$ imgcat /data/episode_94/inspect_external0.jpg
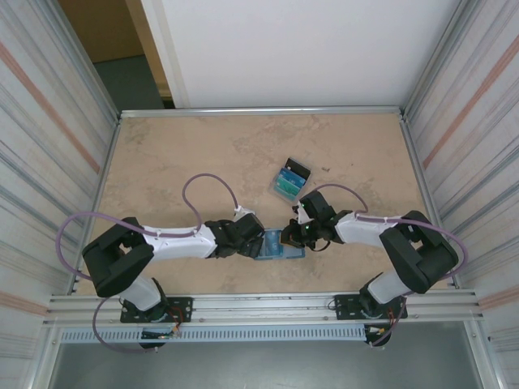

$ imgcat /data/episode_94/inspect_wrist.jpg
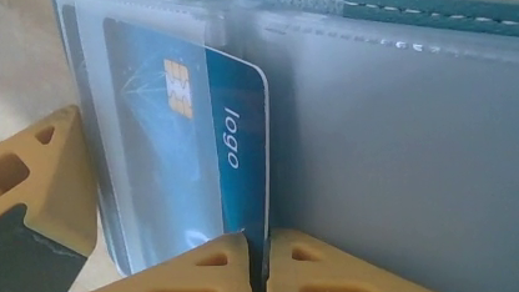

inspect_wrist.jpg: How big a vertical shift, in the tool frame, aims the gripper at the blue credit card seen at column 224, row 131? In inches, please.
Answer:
Move 0.9 inches up.
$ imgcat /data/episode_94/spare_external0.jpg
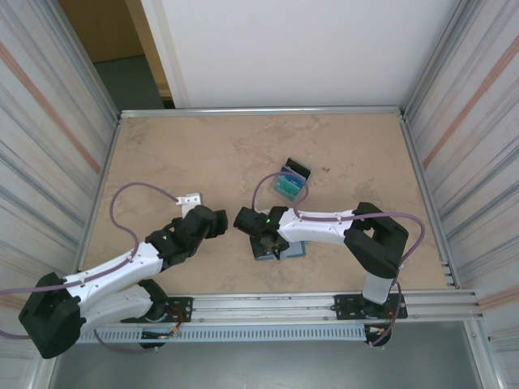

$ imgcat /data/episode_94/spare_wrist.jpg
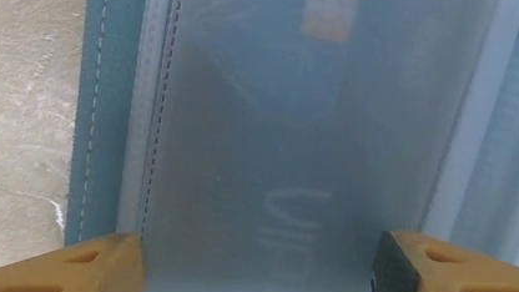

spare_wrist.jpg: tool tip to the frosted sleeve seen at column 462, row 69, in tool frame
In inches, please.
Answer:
It's 1.4 inches right, 1.3 inches up and 0.5 inches forward.
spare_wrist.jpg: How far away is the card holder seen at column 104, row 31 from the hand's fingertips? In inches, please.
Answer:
2.0 inches, roughly.
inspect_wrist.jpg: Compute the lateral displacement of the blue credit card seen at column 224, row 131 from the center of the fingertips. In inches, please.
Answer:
For the blue credit card seen at column 224, row 131: 0.3 inches left.
